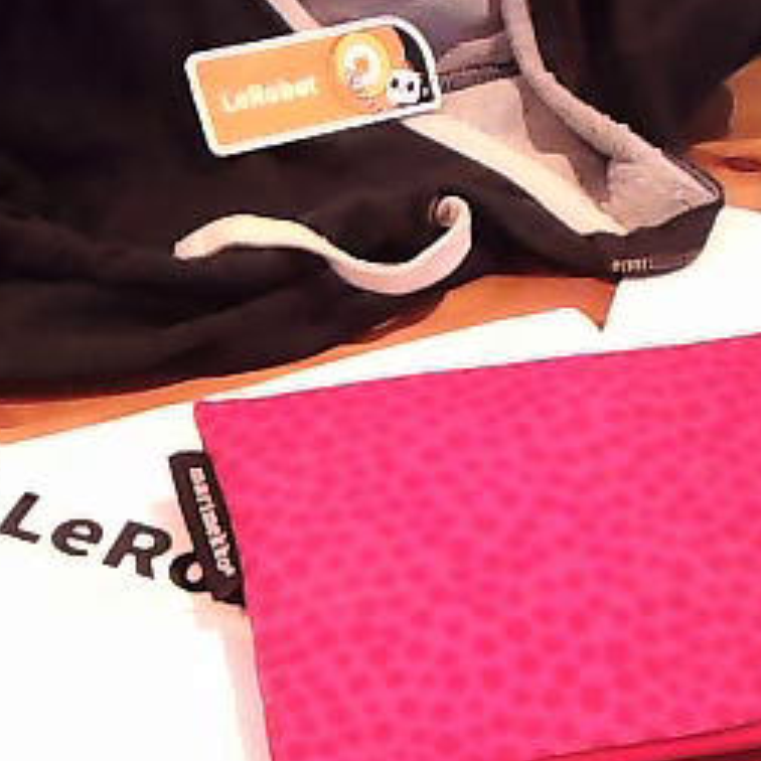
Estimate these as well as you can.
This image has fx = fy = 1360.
The fabric seen at <656, 569> vs the yellow tag seen at <273, 92>: which one is larger in actual size?
1. the yellow tag
2. the fabric
Answer: 2. the fabric
Toward which side of the frame must the yellow tag seen at <273, 92> be moved to get to the fabric seen at <656, 569>? Select left or right.
1. left
2. right
Answer: 2. right
For the yellow tag seen at <273, 92> to reach the fabric seen at <656, 569>, which vertical direction in the image does it need to move?
1. up
2. down
Answer: 2. down
